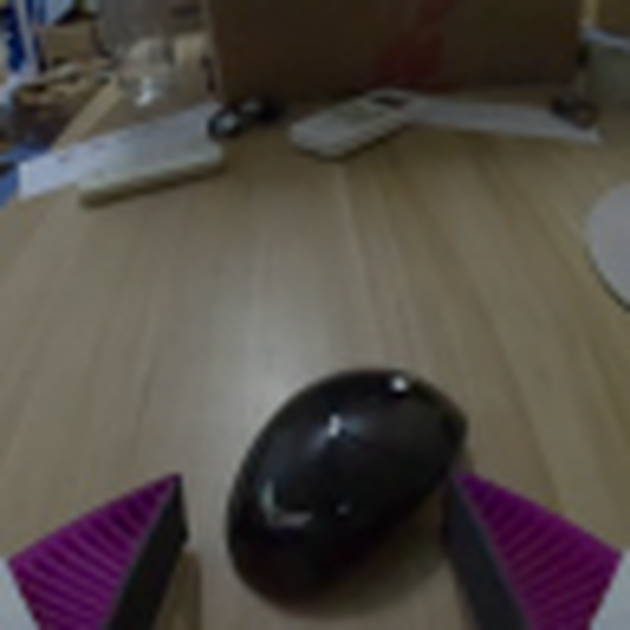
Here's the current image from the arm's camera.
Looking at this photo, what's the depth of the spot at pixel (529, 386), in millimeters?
246mm, roughly.
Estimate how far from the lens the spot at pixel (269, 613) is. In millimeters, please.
174mm or so.
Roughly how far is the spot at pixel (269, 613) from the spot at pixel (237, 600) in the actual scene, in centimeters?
About 1.2cm, straight-line.
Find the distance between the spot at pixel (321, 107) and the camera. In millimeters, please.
That's 535mm.
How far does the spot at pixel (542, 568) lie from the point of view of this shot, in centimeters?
The depth is 10.7cm.
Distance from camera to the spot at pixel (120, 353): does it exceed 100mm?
Yes.
